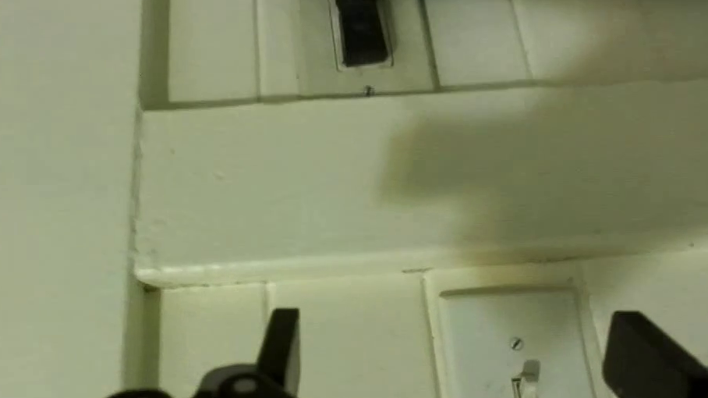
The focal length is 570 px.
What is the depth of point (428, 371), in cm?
28.4
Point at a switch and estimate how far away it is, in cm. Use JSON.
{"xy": [367, 46], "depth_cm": 33.0}
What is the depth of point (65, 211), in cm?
29.2
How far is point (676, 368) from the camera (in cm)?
12.6
